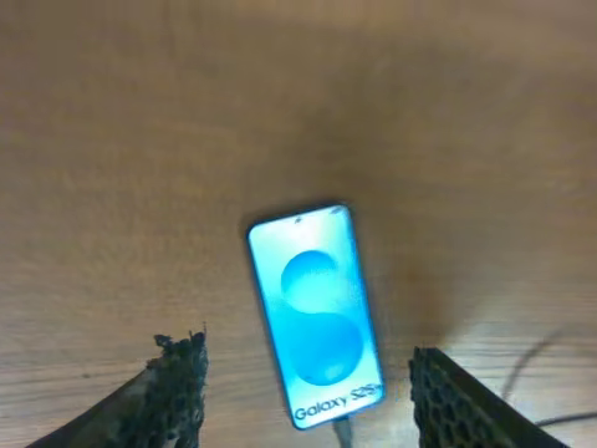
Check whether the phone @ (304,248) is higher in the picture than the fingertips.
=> Yes.
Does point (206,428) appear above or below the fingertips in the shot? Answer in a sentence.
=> Point (206,428) appears below the fingertips in the shot.
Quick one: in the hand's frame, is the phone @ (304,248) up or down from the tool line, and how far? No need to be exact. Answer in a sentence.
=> The gripper's vertical error to the phone @ (304,248), expressed in its own frame, is 7 cm down.
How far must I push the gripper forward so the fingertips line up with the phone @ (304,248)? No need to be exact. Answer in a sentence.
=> Ignoring sideways offset, the phone @ (304,248) is ahead of the fingertips along the tool axis by 18 cm.
